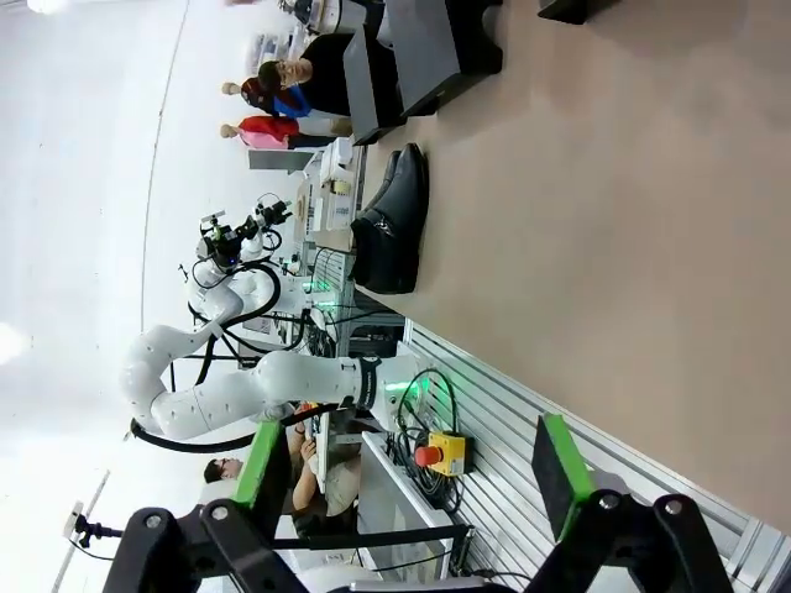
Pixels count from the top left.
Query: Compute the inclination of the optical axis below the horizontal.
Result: about 18 deg
